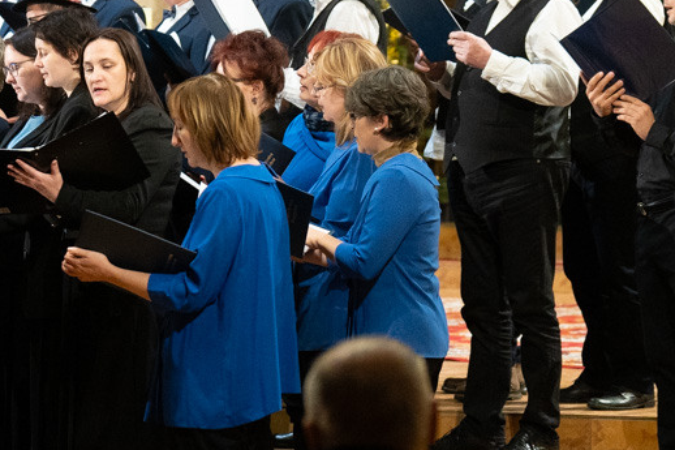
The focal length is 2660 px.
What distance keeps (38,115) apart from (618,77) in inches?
76.3

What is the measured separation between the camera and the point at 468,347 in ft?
40.9

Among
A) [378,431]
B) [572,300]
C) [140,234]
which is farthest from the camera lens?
[572,300]

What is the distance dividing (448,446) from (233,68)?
1.56 metres

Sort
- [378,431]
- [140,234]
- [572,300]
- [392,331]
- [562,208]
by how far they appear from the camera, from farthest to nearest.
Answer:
[572,300] > [562,208] > [392,331] > [140,234] > [378,431]

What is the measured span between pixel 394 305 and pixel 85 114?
1137mm

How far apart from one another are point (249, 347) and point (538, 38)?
7.92ft

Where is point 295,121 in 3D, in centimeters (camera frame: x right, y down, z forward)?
(-14, -35, 904)

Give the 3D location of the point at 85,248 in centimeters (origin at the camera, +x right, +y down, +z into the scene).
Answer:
(-61, 6, 646)

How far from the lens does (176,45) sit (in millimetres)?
8913

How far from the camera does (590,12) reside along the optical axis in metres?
9.67

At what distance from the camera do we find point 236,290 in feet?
20.9

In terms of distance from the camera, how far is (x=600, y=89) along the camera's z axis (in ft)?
26.4

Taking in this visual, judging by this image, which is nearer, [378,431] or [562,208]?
[378,431]

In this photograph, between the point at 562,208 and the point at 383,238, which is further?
the point at 562,208

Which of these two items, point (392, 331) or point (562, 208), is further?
point (562, 208)

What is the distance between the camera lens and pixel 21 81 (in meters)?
8.44

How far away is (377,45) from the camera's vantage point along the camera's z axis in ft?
32.1

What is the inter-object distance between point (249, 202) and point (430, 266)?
133 centimetres

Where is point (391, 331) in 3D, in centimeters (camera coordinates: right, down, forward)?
(15, 30, 743)

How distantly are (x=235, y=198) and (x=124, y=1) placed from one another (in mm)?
5502

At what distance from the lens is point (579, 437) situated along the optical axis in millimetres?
9216

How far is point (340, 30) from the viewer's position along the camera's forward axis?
31.2ft
